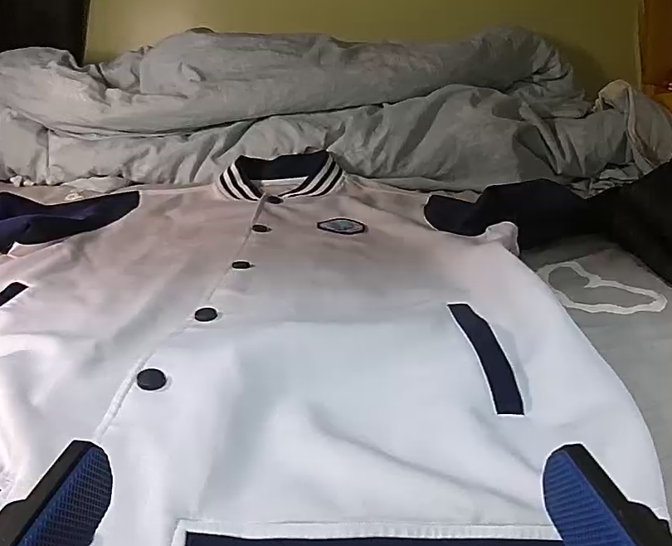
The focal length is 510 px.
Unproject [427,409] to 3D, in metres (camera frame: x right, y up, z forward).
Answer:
(0.050, -0.073, 0.265)

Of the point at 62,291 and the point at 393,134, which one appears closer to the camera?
the point at 62,291

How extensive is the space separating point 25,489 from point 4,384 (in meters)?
0.092

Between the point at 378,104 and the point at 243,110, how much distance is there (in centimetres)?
23.7

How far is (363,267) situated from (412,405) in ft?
0.789

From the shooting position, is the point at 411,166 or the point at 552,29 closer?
the point at 411,166

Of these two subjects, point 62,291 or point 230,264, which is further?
point 230,264

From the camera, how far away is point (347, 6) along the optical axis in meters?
1.098

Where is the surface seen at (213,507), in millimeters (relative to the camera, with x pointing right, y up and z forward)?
(-53, -101, 200)

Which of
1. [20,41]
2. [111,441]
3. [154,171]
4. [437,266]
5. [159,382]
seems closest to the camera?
[111,441]

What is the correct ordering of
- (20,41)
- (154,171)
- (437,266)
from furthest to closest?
(20,41), (154,171), (437,266)

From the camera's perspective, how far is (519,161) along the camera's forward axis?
0.820 m

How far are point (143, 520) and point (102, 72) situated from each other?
0.915 metres

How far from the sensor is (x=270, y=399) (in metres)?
0.273

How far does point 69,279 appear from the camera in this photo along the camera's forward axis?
45.2 centimetres

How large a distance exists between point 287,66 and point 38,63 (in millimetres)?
502

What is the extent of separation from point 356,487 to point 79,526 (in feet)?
0.491

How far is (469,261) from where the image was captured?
449 millimetres

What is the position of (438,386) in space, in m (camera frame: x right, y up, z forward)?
(0.059, -0.064, 0.284)

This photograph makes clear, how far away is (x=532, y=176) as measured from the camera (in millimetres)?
840

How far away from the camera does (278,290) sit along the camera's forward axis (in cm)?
43.4

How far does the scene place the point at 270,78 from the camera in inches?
32.15

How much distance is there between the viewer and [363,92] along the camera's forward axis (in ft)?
2.772
